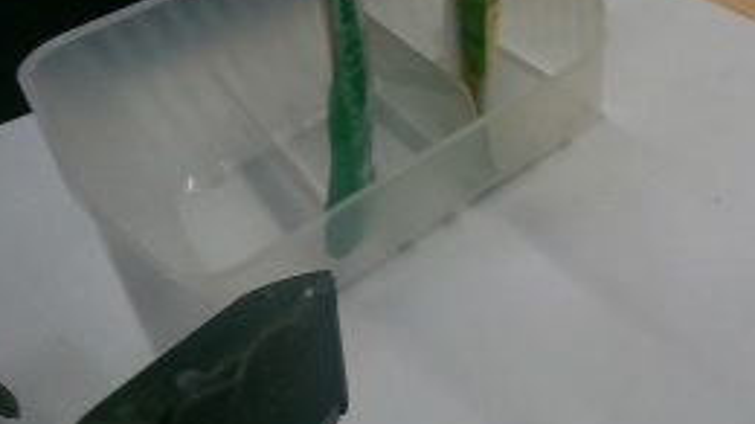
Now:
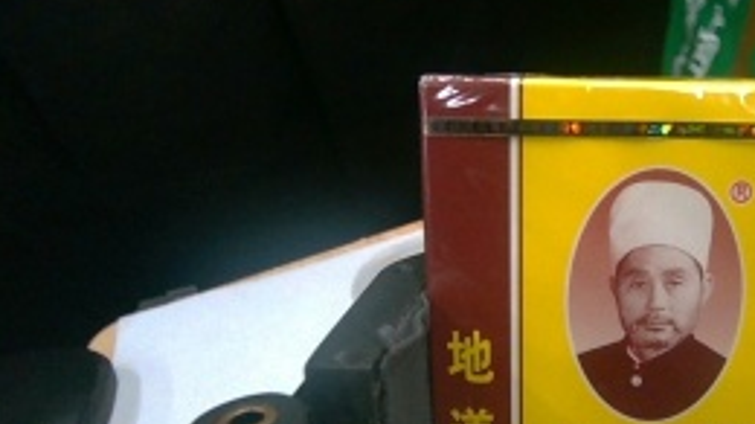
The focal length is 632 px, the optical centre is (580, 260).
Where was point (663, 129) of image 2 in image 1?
out of view
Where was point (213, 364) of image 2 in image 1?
out of view
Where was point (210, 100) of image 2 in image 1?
out of view
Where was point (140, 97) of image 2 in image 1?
out of view
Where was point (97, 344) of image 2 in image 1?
out of view
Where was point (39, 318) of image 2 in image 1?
out of view
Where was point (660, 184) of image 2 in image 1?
out of view
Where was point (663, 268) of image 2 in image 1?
out of view
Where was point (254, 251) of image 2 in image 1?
hidden
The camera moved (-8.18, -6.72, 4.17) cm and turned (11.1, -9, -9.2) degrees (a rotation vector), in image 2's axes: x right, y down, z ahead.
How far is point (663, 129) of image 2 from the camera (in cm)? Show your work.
In image 1: out of view, so can't triangulate
Estimated depth ≈ 7.6 cm
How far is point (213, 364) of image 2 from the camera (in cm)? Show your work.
In image 1: out of view, so can't triangulate
Estimated depth ≈ 36.7 cm
